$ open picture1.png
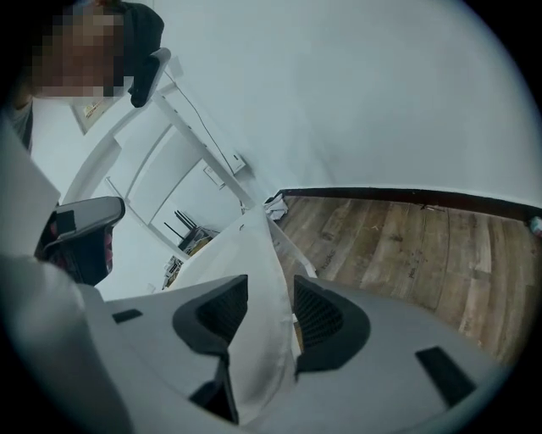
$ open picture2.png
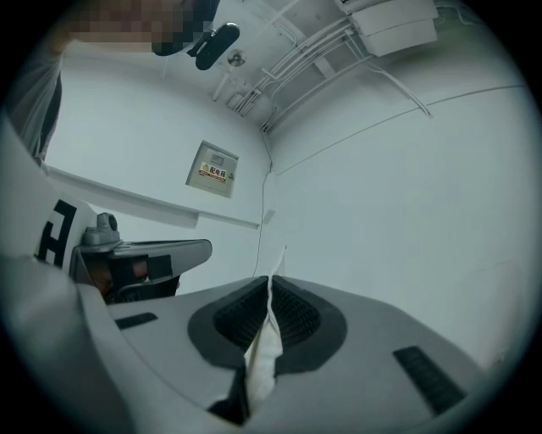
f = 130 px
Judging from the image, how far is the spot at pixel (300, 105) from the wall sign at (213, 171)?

Estimated: 1.371 m.

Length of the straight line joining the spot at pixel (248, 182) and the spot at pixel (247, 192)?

Somewhere around 0.123 m.

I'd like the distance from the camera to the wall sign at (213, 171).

Somewhere near 1.162 m.

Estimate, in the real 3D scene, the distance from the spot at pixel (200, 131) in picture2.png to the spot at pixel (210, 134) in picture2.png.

Around 0.111 m, point to point.

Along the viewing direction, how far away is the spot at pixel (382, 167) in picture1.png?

The spot at pixel (382, 167) in picture1.png sits about 0.424 m away.

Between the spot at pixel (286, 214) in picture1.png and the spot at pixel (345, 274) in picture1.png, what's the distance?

They're about 0.612 m apart.

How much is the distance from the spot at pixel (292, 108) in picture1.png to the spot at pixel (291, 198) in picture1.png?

I get 0.687 m.

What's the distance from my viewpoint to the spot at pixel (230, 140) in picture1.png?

The camera is 0.918 m from the spot at pixel (230, 140) in picture1.png.

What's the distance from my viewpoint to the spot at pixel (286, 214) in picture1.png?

I'd estimate 0.975 m.

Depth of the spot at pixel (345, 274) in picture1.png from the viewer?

Somewhere near 0.441 m.

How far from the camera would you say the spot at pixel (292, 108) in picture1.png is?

The camera is 0.486 m from the spot at pixel (292, 108) in picture1.png.

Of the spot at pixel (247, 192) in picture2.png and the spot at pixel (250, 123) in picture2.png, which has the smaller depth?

It's the spot at pixel (247, 192) in picture2.png.

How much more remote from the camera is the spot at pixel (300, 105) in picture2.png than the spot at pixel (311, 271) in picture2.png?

The spot at pixel (300, 105) in picture2.png is farther by 0.415 m.

